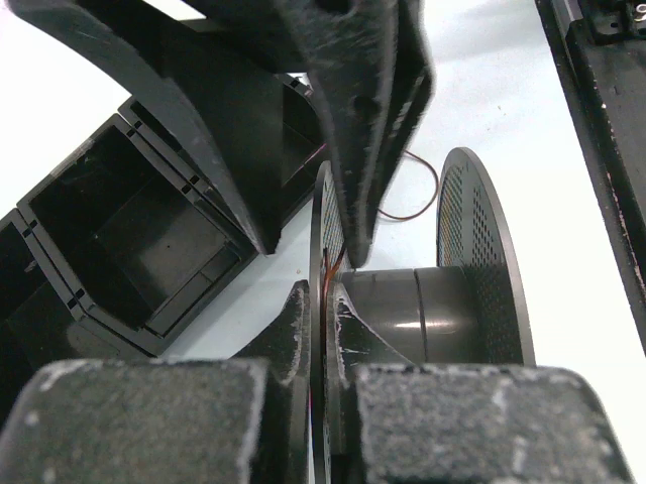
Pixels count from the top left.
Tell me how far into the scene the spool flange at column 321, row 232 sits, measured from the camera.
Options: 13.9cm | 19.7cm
13.9cm

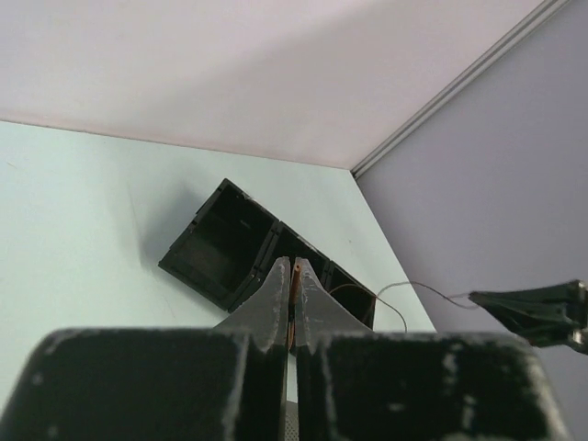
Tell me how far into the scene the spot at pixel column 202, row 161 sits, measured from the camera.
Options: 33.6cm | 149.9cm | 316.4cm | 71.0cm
71.0cm

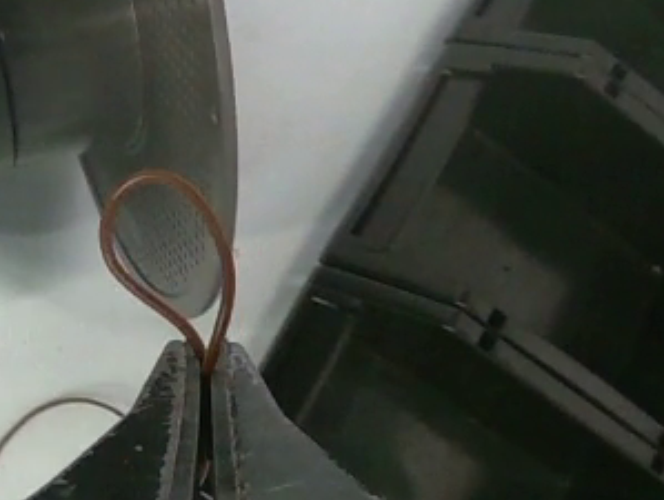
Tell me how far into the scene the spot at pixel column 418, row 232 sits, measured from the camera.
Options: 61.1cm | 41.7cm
41.7cm

